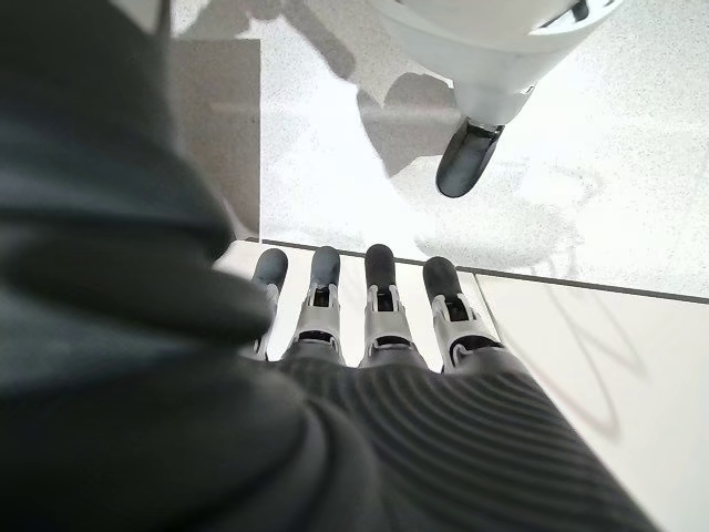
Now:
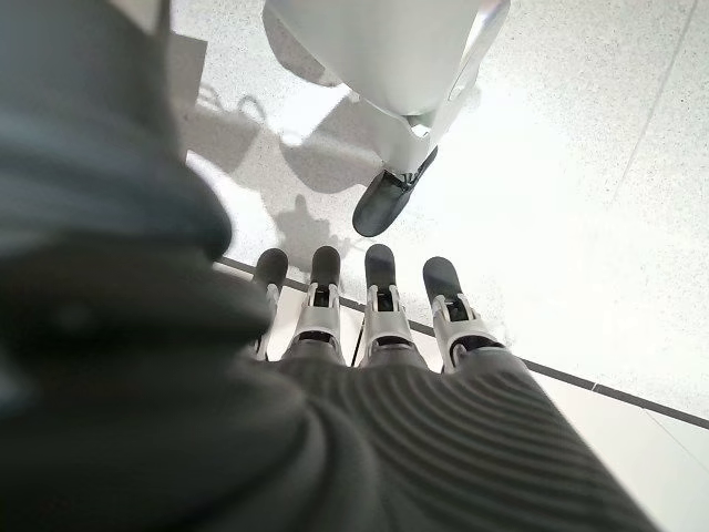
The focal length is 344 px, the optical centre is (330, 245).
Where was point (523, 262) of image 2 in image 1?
[632, 189]
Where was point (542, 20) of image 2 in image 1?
out of view
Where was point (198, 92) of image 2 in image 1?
[261, 92]
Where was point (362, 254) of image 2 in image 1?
[452, 215]
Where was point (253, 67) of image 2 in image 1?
[309, 53]
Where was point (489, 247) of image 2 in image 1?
[591, 182]
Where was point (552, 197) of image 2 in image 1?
[656, 114]
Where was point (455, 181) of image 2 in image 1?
[544, 119]
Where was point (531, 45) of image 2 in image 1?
out of view
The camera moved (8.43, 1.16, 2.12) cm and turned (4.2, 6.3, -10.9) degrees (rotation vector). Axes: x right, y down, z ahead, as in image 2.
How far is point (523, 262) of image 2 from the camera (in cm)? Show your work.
In image 1: (632, 189)
Lens distortion: too large to triangulate
Depth by eye ~ 53.8 cm
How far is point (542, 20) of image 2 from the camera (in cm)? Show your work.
In image 1: out of view, so can't triangulate
Depth by eye ~ 48.6 cm
